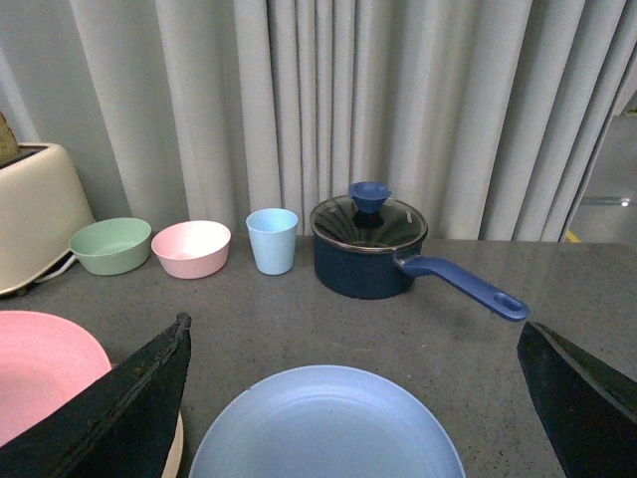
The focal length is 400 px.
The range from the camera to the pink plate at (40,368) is 38.8 centimetres.
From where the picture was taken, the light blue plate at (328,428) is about 38.0 centimetres away.
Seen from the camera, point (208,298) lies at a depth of 55.7 centimetres.
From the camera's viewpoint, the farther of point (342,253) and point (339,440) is point (342,253).
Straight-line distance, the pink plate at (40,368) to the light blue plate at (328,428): 29.1 centimetres.
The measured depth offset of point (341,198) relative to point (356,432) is 27.5 centimetres.
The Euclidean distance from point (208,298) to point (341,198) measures 26.2 centimetres.
